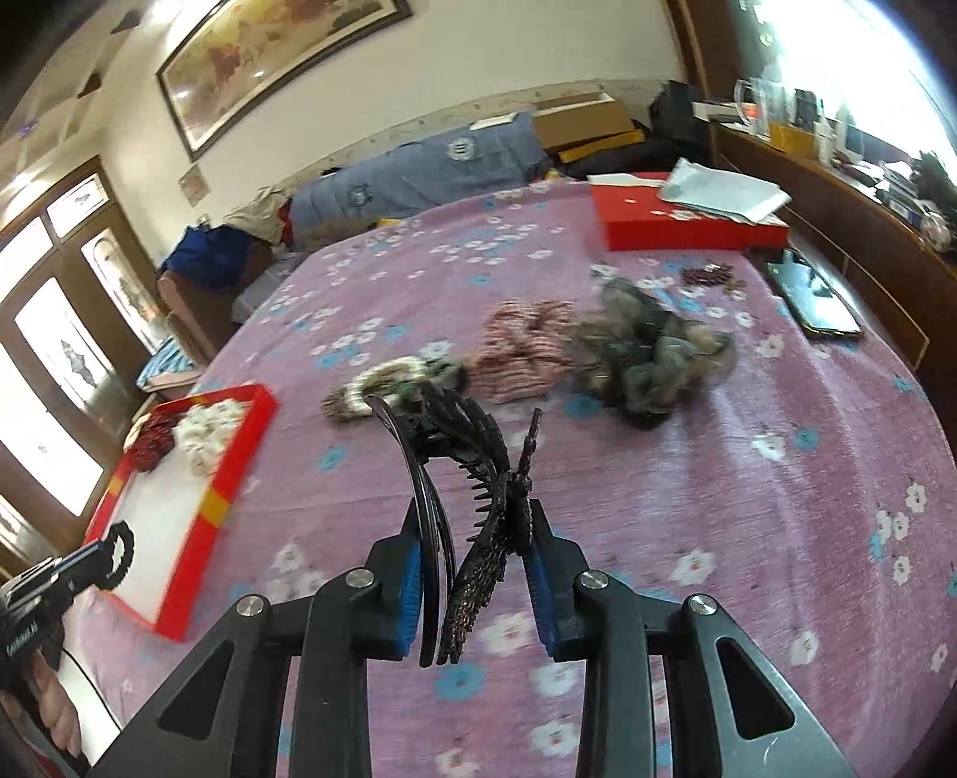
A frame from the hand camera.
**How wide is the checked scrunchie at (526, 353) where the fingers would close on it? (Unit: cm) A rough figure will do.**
6 cm.

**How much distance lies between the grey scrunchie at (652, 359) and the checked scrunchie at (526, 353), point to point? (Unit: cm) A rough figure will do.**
9 cm.

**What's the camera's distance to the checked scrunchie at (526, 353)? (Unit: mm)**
245 mm.

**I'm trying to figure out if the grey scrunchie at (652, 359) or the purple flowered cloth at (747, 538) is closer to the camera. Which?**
The purple flowered cloth.

